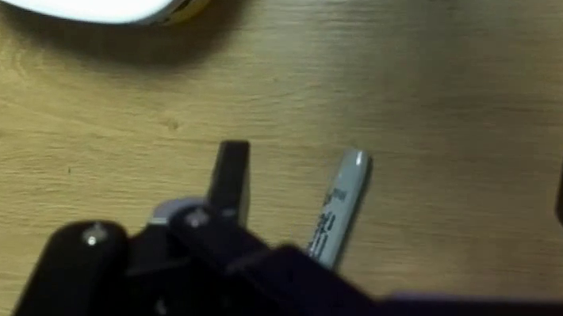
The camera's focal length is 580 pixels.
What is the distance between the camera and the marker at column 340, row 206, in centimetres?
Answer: approx. 33.4 centimetres
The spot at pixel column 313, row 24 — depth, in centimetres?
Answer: approx. 34.0 centimetres
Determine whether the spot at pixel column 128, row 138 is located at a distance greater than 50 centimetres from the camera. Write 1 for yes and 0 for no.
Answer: 0
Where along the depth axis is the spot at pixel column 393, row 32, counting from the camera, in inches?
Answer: approx. 13.1 inches
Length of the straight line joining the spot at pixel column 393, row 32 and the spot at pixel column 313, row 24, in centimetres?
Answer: approx. 4.7 centimetres
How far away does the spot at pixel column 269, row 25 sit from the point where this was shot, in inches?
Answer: approx. 13.6 inches
